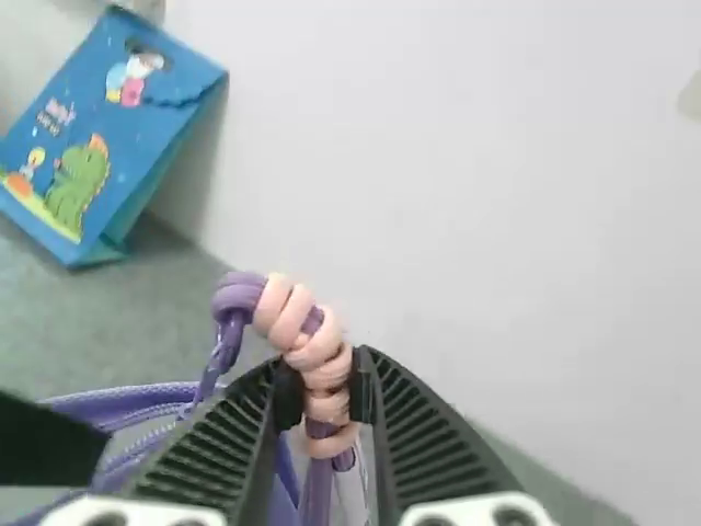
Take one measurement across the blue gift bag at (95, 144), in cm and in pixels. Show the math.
Actual span: about 27.0 cm
Opposite edges: (38, 241), (162, 32)
Span in pixels = sqrt((162 - 38)^2 + (241 - 32)^2) = 243 px
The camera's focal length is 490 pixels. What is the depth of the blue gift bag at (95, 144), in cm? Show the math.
Distance from the camera = focal length * actual span / span in pixels = 490 * 27.0 / 243 = 54.4 cm
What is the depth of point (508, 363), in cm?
47.9
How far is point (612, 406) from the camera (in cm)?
44.3
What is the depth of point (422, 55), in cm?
44.5
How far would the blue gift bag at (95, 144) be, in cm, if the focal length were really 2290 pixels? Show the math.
Distance from the camera = focal length * actual span / span in pixels = 2290 * 27.0 / 243 = 254.4 cm
